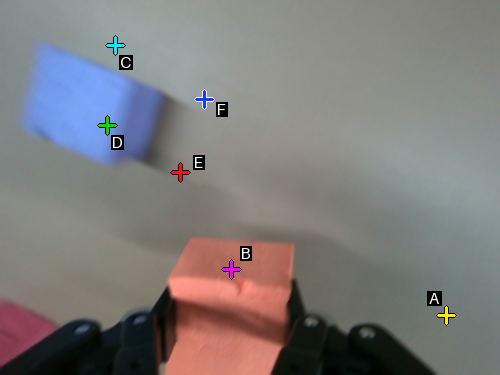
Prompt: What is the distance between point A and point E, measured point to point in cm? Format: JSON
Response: {"result_cm": 26.9}

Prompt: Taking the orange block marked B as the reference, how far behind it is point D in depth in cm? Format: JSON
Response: {"result_cm": 4.6}

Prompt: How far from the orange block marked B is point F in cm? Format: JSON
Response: {"result_cm": 14.9}

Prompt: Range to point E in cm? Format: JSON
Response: {"result_cm": 25.6}

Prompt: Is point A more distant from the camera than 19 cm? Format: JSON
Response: {"result": true}

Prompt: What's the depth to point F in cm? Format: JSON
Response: {"result_cm": 24.3}

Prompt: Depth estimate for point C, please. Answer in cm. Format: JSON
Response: {"result_cm": 23.8}

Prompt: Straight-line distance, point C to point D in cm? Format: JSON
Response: {"result_cm": 8.5}

